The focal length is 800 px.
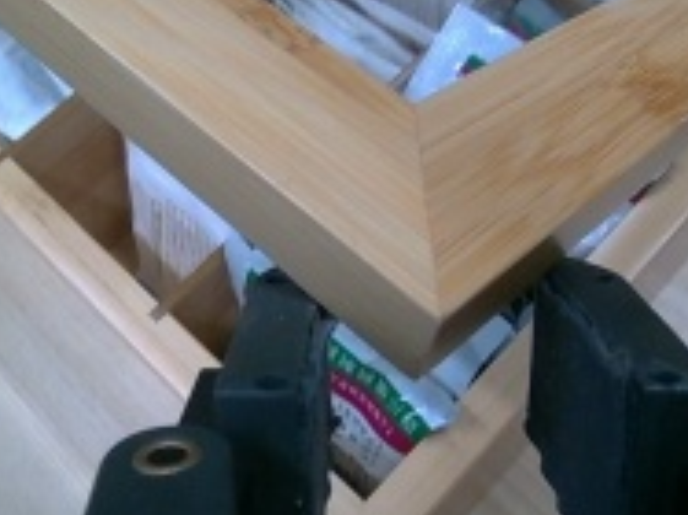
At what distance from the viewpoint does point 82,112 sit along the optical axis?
0.23 m

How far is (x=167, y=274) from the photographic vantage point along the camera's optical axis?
0.799 feet

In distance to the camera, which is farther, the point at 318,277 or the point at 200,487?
the point at 318,277

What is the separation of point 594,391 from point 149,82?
0.211 feet

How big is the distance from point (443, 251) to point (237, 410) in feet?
0.10

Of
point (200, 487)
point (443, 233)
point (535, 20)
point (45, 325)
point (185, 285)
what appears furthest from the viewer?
point (45, 325)

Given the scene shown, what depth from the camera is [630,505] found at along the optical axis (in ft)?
0.24

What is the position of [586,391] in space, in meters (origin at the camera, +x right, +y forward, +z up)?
(0.025, 0.081, -0.014)

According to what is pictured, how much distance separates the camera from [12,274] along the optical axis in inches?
11.41

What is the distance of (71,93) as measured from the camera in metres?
0.23

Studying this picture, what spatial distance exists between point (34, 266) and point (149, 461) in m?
0.24

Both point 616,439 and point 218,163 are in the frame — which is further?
point 218,163

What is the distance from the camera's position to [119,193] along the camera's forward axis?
25.7 centimetres

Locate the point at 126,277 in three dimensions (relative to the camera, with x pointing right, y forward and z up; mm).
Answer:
(-53, 199, -5)

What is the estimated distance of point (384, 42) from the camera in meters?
0.23

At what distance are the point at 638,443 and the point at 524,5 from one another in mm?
182

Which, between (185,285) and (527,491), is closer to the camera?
(185,285)

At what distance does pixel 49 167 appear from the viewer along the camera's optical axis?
233 mm

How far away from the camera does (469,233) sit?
0.296 ft

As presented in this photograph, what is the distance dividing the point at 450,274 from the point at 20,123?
19.7 centimetres

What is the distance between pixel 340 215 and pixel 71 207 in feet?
0.59

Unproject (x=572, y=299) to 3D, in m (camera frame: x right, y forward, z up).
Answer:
(0.026, 0.089, -0.005)

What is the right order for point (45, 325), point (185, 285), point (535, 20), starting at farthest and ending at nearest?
point (45, 325), point (535, 20), point (185, 285)
